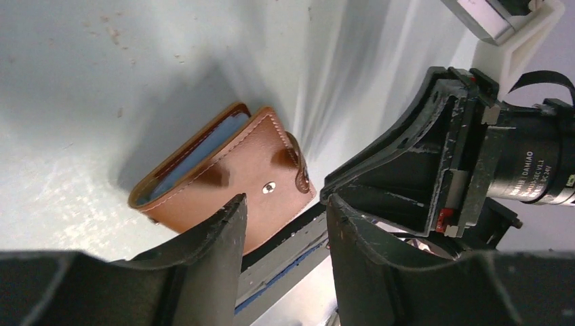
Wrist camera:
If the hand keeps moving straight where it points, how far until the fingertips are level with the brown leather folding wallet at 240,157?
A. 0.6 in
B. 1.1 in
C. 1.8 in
A
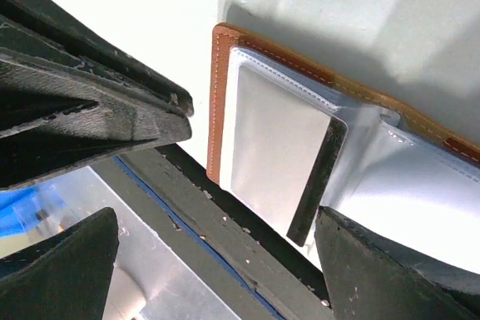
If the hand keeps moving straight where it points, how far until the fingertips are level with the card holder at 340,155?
0.6 in
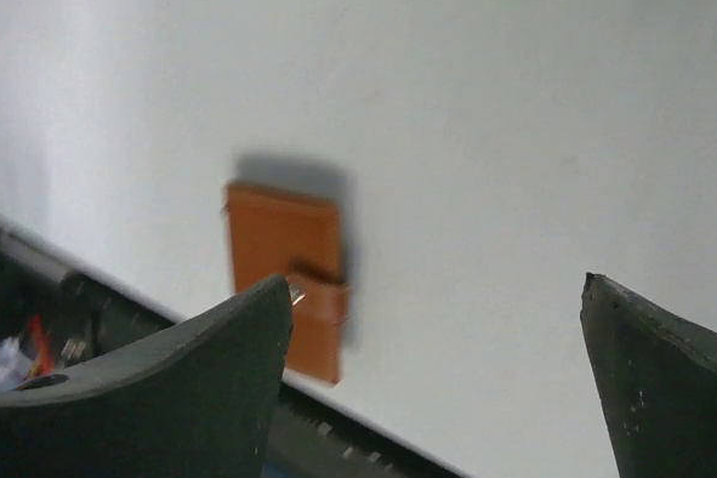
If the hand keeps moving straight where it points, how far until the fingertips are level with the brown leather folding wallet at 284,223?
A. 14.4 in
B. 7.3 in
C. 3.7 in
C
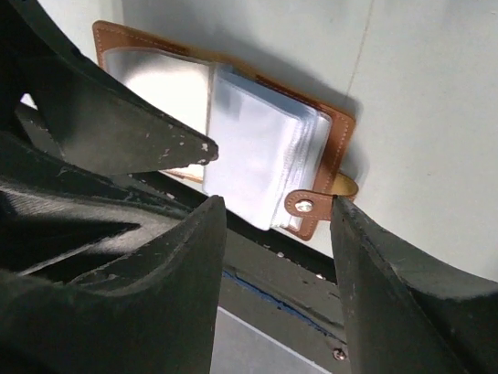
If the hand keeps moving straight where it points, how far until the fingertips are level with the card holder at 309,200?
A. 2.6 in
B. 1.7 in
B
